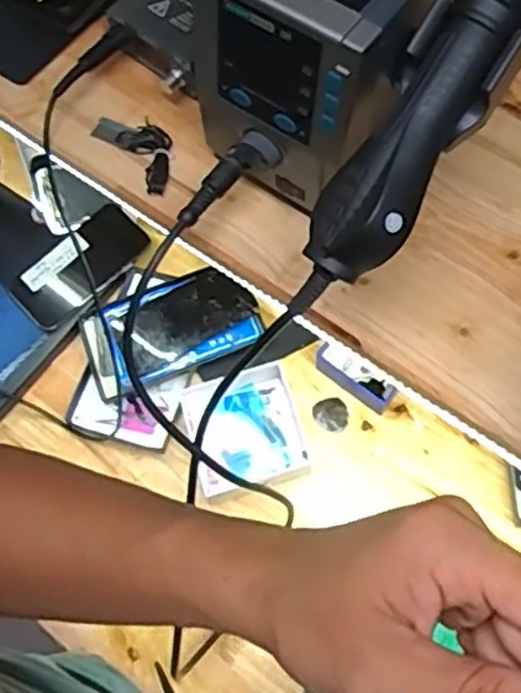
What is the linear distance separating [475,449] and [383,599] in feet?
1.601

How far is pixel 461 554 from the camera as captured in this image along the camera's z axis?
0.798 feet

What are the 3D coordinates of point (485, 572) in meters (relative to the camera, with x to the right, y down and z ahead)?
(0.070, 0.069, 0.241)

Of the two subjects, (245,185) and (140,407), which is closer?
(245,185)

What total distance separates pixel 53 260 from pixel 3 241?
0.066 m

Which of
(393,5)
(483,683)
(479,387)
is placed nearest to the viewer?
(483,683)

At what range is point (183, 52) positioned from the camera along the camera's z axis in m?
0.488

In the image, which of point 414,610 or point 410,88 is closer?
point 414,610

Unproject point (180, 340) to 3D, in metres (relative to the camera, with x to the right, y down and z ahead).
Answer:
(-0.079, -0.008, 0.732)

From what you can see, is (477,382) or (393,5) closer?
(393,5)

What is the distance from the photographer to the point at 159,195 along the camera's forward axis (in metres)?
0.489

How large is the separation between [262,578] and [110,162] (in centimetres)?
31.7

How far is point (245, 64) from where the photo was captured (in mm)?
381

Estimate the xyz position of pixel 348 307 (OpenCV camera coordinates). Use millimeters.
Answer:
(55, -26, 459)

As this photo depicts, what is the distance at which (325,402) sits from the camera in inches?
28.91

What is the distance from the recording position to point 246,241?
481 mm

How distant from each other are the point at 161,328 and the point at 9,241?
7.64 inches

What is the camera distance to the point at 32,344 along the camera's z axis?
736 mm

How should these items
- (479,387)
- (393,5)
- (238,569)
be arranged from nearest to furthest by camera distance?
(238,569) → (393,5) → (479,387)

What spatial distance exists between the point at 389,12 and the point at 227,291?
43.0cm

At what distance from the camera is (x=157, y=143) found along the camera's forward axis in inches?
19.51

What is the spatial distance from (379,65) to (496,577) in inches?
9.83

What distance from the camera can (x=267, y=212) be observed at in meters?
0.483
